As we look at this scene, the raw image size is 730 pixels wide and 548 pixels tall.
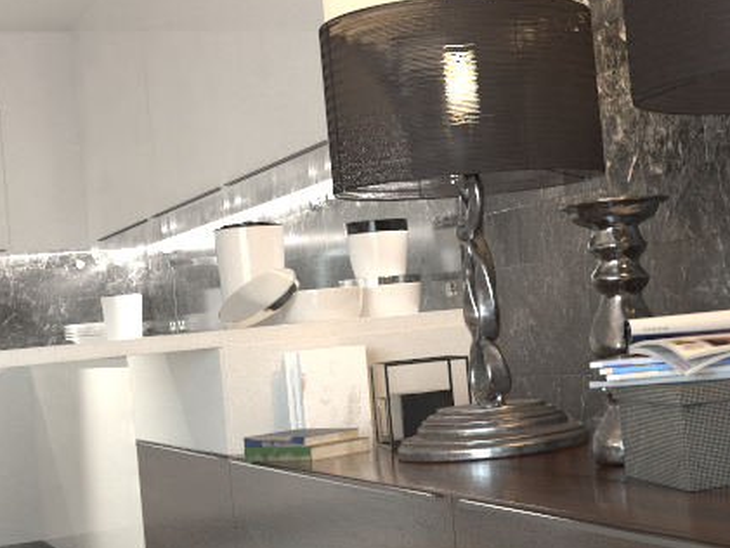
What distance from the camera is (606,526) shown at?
2.03 metres

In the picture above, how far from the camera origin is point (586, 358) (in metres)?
3.56

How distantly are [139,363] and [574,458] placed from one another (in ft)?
7.23

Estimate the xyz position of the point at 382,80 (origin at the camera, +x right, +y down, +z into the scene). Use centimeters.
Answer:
(4, -39, 309)

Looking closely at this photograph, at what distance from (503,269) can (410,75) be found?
1018 mm

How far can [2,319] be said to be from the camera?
25.2 feet

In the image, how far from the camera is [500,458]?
309 centimetres

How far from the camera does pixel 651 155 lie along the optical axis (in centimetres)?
321

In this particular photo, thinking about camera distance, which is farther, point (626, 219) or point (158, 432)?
point (158, 432)

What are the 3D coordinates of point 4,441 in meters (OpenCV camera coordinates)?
(-1.58, 0.74, 7.08)

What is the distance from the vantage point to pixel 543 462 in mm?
2925

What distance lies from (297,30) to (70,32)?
3503 mm

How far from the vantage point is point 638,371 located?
2411 millimetres

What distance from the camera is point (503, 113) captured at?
303 cm

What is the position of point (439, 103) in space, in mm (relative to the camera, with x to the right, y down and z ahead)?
(150, -339, 3038)

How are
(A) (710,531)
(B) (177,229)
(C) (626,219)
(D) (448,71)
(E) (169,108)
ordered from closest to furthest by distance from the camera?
(A) (710,531) < (C) (626,219) < (D) (448,71) < (E) (169,108) < (B) (177,229)

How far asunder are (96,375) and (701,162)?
305 centimetres

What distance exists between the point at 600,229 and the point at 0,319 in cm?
539

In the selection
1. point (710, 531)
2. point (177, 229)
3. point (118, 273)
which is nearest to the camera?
point (710, 531)

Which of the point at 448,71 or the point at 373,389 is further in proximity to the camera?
the point at 373,389

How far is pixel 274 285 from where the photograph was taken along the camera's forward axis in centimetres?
412

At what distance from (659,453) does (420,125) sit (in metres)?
0.96

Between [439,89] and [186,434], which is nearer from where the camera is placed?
[439,89]
